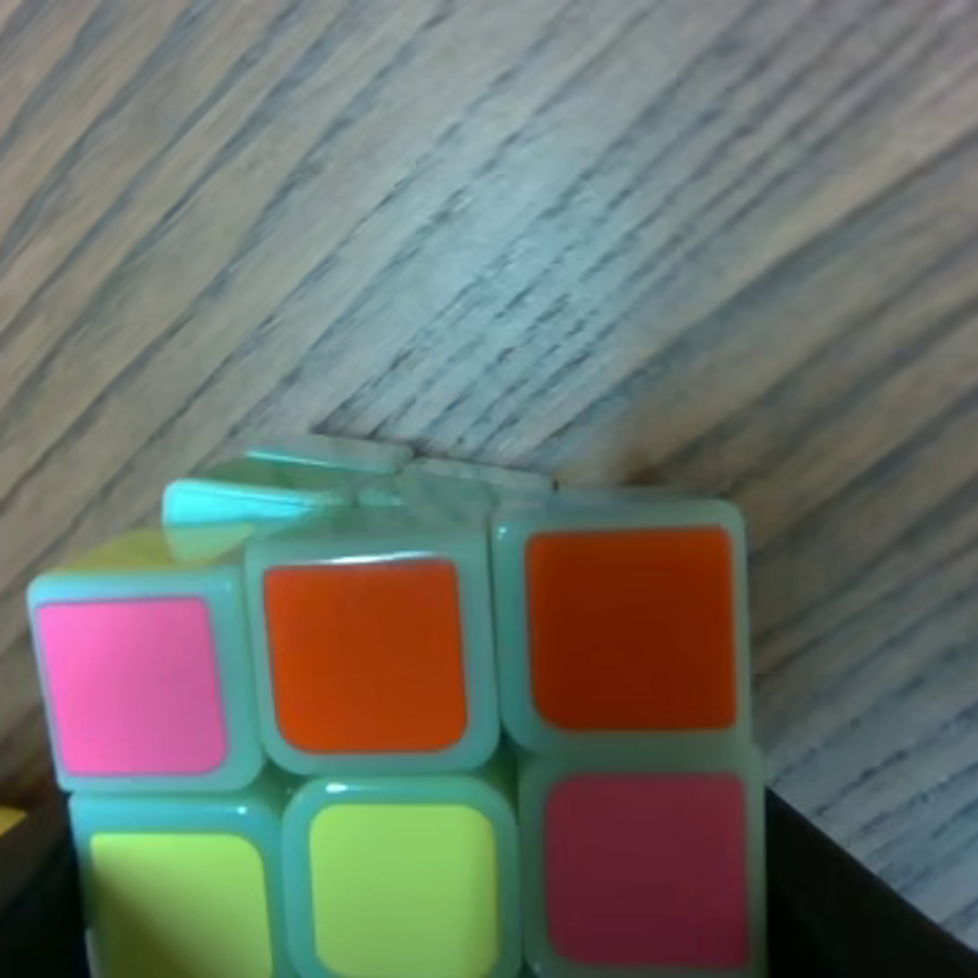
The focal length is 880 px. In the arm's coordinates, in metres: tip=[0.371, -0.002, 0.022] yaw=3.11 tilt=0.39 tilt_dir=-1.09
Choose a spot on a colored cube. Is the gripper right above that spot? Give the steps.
Colored cube: at (400, 843)
Going straight down, the gripper lands at: (405, 809)
Error right in the image: about 0.005 m
Error up in the image: about 0.009 m, ignoring height (the point only appears below the landing spot because of the viewpoint)
Image right, in the arm's axes = (cos(yaw), sin(yaw)) = (cos(3.11), sin(3.11)) = (-1.000, 0.032)
Image up, in the arm's axes = (-sin(yaw), cos(yaw)) = (-0.032, -1.000)
Move = error right * image right + error up * image up = 0.005 * (-1.000, 0.032) + 0.009 * (-0.032, -1.000) = (-0.005, -0.009) m
Target = tip + move = (0.371, -0.002) + (-0.005, -0.009) = (0.366, -0.011) m
Length of the move = sqrt((-0.005)^2 + (-0.009)^2) = 0.010 m
Lined up (within 0.02 m)? 0.010 < 0.02, so yes
